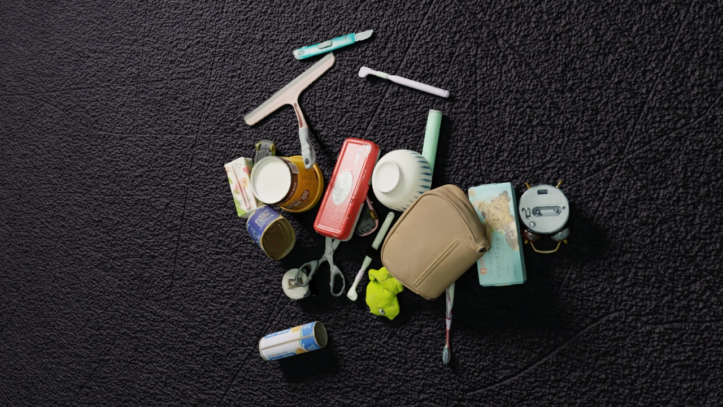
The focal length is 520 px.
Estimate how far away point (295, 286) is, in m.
1.048
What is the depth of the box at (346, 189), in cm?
100.3
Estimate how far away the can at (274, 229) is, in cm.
103.5
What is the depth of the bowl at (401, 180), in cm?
95.8
